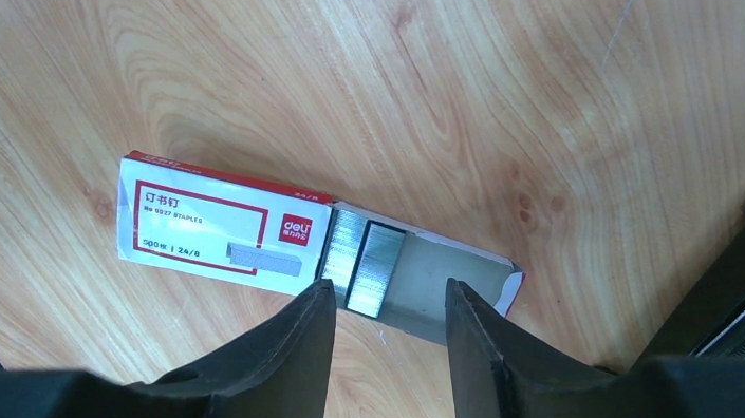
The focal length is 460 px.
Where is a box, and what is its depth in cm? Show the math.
Location: (215, 224)
Endpoints: (118, 198), (511, 302)
Size in the image = sqrt((511 - 118)**2 + (302 - 198)**2) = 407 px
Actual size ~ 13.8 cm
Distance = focal length * actual size / size in the image = 460 * 13.8 / 407 = 15.6 cm
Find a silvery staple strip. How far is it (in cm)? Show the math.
Location: (261, 259)
Endpoints: (226, 252), (300, 267)
Size in the image = sqrt((300 - 226)**2 + (267 - 252)**2) = 76 px
Actual size ~ 2.6 cm
Distance = focal length * actual size / size in the image = 460 * 2.6 / 76 = 15.7 cm
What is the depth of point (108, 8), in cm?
15.4
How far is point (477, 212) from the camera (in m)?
0.16
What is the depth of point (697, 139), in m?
0.14
